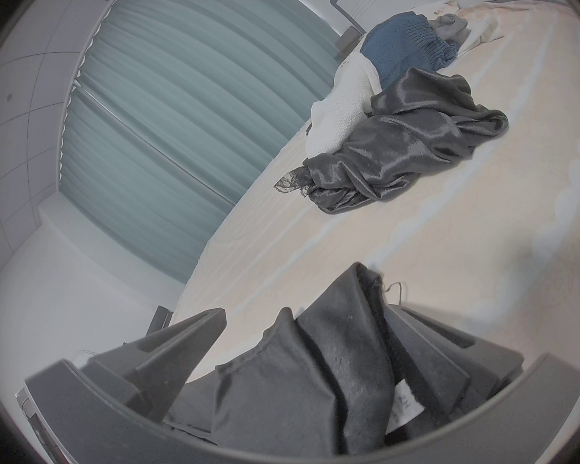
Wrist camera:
Distance from camera to the spot at pixel x=191, y=160: does it exceed 2 m?
no
What's the depth to the spot at pixel x=232, y=69 (meters)? A rough figure will do.
1.00
Check whether the distance from the camera to the spot at pixel x=208, y=362 exceeds 0.6 m.
no
Would you say the spot at pixel x=305, y=306 lies more than 0.08 m from where the camera is?
yes
Tell me which of the spot at pixel x=390, y=71 and the spot at pixel x=195, y=325 is more distant from the lens.
spot at pixel x=390, y=71
